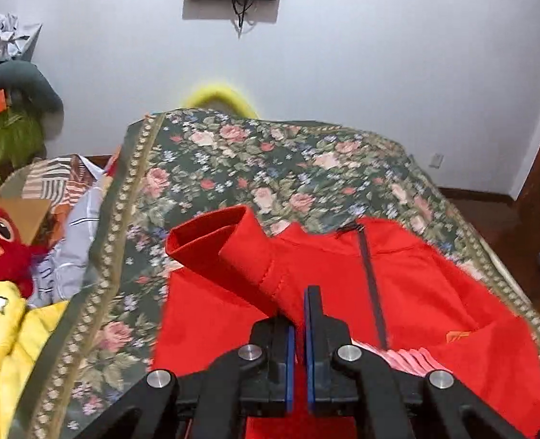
Tell me how far into the scene the red zip jacket at (434, 300) sits, measured from the camera. No need to be exact. Don't use digits.
Thirty centimetres
Tell me how far into the scene the flowered bedspread at (281, 161) sits, measured from the camera. No need to be exact. Don't use digits.
Fifty-nine centimetres
Tell me how far into the scene pixel (302, 239) sits, measured from the camera. No need to be exact. Don't use digits.
Thirty-nine centimetres
Tell me how far into the scene pixel (210, 388) sits, measured from the camera. No need to be exact. Don't use digits.
Six centimetres
Tell me how far into the scene pixel (409, 63) sits, measured from the camera. No need to be exact. Don't use digits.
One hundred sixteen centimetres
Tell me how far into the scene pixel (77, 132) sits, measured from the camera. No need to be exact. Don't use digits.
One hundred twenty-five centimetres
For this image, determine the depth of pixel (143, 16). No need to be exact. Don't use digits.
Ninety-seven centimetres
Depth order question: does pixel (417, 84) come after pixel (186, 317) going away from the camera?
Yes
